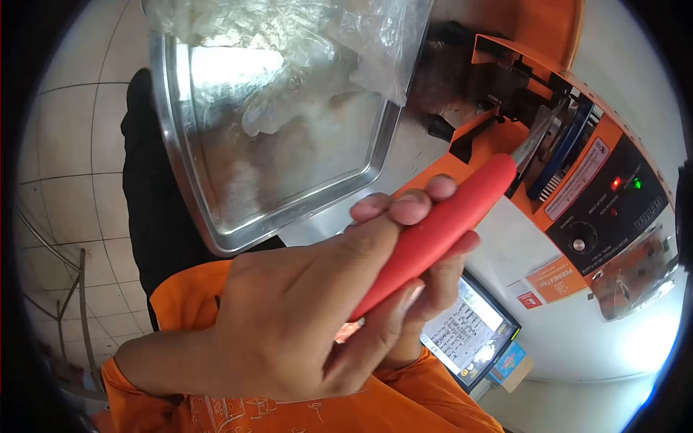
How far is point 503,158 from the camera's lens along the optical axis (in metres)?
0.109

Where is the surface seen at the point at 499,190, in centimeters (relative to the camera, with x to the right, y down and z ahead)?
(8.2, -1.5, 10.5)

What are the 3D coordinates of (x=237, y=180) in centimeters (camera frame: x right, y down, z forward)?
(-10.2, -3.3, 17.4)

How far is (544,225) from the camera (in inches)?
9.33

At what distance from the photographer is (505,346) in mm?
878

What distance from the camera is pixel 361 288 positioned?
79 mm

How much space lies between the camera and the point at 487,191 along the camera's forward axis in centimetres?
10.4

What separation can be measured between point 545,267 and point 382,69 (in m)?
0.944

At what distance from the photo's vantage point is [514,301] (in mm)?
902

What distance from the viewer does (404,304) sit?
9.5 cm

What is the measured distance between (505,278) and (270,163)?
3.952 feet

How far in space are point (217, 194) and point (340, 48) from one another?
16.3 cm

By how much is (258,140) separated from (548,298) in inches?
46.24

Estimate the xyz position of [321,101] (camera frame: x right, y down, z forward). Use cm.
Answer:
(-2.9, -10.3, 17.7)

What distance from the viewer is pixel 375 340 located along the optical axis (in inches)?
3.45

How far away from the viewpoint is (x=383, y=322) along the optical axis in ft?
0.297
